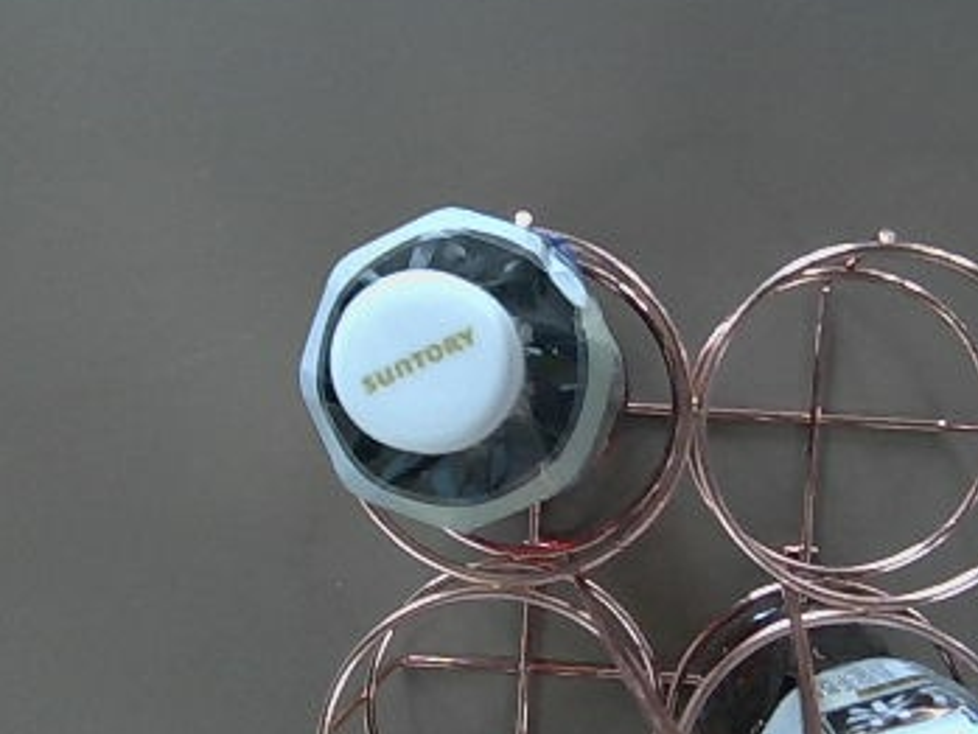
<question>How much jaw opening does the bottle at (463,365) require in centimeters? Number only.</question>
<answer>6.2</answer>
